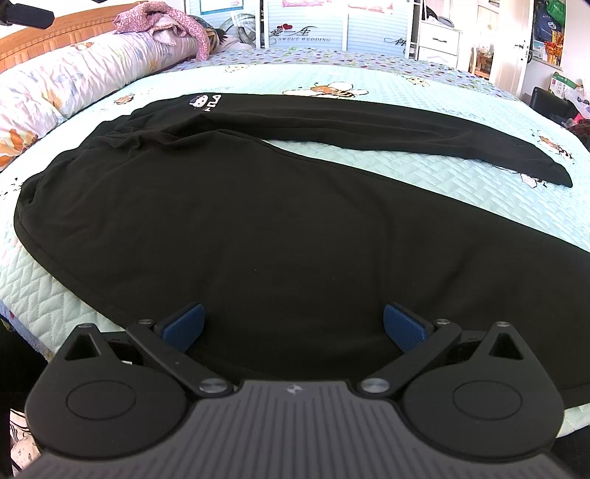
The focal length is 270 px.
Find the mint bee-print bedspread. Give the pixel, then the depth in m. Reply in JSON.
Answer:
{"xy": [406, 162], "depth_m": 0.270}

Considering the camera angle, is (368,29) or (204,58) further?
(368,29)

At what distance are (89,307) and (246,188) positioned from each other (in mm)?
155

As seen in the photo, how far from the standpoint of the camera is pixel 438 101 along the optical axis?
0.499 meters

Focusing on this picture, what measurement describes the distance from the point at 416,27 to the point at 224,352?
2.557 m

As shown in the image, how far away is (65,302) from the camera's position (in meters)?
0.138

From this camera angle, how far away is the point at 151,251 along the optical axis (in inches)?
6.86

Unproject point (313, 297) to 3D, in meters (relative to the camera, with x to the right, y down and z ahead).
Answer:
(0.009, 0.032, 0.149)

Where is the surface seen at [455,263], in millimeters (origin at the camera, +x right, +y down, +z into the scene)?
(106, 16, 161)

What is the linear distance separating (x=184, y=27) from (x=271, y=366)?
145.7 centimetres

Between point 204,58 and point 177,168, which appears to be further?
point 204,58

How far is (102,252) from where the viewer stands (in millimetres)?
173

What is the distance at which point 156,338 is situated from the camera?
0.073 m

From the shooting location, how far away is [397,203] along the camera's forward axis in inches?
8.05

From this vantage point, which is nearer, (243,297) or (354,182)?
(243,297)

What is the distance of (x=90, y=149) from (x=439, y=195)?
1.484ft

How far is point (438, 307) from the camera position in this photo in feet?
0.457

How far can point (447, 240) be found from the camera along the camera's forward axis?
0.576ft

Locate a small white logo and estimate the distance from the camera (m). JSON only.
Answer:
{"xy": [203, 100], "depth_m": 0.419}
